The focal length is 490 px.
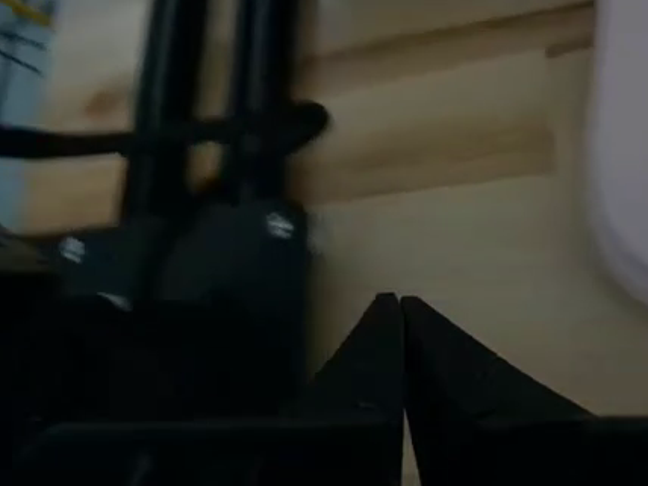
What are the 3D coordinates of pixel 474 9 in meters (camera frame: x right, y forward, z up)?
(0.058, 0.182, 0.089)

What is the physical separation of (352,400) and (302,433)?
0.028m

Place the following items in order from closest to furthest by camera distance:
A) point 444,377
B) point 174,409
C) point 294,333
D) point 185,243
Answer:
point 444,377, point 174,409, point 294,333, point 185,243

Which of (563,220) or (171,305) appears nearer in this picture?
(563,220)

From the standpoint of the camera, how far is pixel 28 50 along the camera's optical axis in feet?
6.432

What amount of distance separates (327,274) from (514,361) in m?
0.074

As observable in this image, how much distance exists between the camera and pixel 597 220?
0.145 metres

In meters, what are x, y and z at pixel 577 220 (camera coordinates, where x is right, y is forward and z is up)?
(0.079, 0.148, 0.007)

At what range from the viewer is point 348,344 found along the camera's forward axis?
80 millimetres

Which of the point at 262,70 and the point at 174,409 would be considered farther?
the point at 262,70

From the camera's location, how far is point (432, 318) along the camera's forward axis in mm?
91

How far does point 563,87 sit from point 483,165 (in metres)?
0.037

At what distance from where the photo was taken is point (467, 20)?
182 millimetres

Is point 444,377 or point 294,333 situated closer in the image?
point 444,377

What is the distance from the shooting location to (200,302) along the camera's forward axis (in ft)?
0.593

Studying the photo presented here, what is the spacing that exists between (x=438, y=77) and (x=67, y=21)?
25.9cm

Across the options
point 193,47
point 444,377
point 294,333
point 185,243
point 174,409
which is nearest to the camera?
point 444,377

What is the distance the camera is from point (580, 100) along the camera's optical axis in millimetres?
155

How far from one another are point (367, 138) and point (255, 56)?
0.213ft

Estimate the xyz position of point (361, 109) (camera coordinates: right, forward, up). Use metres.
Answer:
(0.015, 0.197, 0.054)

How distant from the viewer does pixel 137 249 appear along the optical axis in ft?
0.662

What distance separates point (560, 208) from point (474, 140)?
0.039 m

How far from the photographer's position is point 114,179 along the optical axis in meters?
0.255
